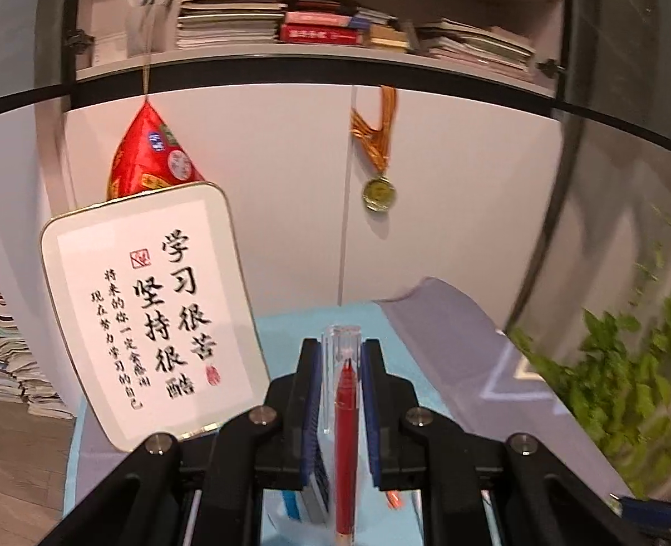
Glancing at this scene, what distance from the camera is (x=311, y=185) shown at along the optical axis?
59.1 cm

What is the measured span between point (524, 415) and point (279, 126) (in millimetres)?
553

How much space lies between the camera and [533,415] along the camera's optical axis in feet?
1.11

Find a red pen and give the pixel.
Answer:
(345, 463)

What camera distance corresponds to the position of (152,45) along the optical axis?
421 millimetres

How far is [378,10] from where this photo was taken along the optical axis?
0.63 meters

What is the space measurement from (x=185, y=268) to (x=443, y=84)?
21.99 inches

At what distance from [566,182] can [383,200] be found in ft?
1.76

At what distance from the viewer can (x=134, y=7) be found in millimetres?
373

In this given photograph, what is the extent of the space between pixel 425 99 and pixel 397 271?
36.7 centimetres

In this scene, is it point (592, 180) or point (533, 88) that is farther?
point (592, 180)

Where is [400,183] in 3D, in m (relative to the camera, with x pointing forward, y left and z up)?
(0.629, -0.125, 0.171)

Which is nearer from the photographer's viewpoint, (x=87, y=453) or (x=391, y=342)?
(x=87, y=453)

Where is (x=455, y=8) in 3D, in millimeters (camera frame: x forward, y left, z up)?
(661, -313, 697)

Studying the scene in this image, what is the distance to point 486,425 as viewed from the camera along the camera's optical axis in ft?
1.09

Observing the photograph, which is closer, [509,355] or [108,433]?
[108,433]

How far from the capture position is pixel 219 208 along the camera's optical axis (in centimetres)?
30.7

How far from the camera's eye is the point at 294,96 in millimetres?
500
